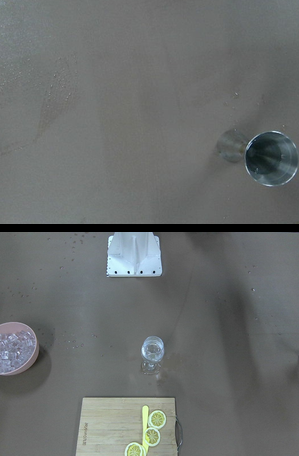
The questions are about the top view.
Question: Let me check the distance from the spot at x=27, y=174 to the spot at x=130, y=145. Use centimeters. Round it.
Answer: Around 14 centimeters, point to point.

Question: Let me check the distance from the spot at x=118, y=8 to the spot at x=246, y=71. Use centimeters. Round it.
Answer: Around 18 centimeters, point to point.

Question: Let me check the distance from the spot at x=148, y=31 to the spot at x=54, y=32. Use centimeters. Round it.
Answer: Around 12 centimeters, point to point.

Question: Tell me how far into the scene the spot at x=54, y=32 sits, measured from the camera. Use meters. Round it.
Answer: The depth is 0.34 meters.

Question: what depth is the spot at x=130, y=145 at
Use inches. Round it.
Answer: Estimated at 13 inches.

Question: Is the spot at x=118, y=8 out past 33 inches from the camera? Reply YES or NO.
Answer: NO

